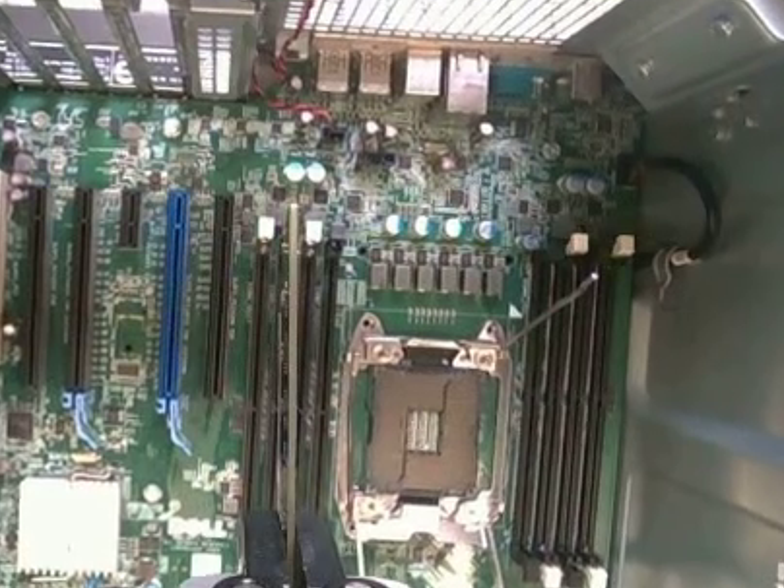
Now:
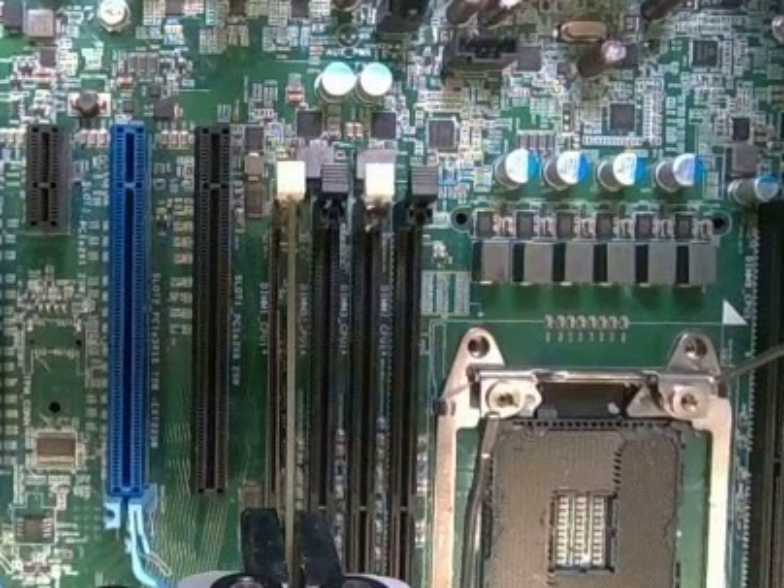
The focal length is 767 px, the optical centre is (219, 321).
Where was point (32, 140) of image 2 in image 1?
[124, 198]
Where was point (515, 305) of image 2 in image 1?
[391, 301]
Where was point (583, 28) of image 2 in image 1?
[435, 147]
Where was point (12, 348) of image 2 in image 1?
[105, 313]
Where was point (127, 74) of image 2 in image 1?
[177, 161]
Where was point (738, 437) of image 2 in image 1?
[515, 381]
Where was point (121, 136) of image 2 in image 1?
[174, 198]
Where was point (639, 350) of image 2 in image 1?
[460, 329]
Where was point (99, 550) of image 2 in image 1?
[150, 430]
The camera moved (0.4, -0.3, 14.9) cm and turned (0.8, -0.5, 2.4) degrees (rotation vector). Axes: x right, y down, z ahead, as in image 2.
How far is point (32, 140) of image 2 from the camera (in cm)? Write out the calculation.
Match in image 1: (124, 198)
Lens distortion: small
Corrected for the turn = (124, 198) rotated by (-0.8, 0.5, -2.4) degrees = (126, 213)
Disparity in x = 126 - 32 = 94 px
Pixels from centre = 126 - 219 = -93 px
Depth = (focal length * move right - pixels from centre * move ahead) / disparity = (767 * 0.4 - (-93) * 14.9) / 94 = (306.8 - (-1385.7)) / 94 = 1692.5 / 94 = 18.0 cm
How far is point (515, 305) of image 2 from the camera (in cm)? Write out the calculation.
Match in image 1: (391, 301)
Lens distortion: small
Corrected for the turn = (391, 301) rotated by (-0.8, 0.5, -2.4) degrees = (397, 304)
Disparity in x = 397 - 515 = -118 px
Pixels from centre = 397 - 219 = 178 px
Depth = (focal length * move right - pixels from centre * move ahead) / disparity = (767 * 0.4 - 178 * 14.9) / (-118) = (306.8 - 2652.2) / (-118) = -2345.4 / (-118) = 19.9 cm
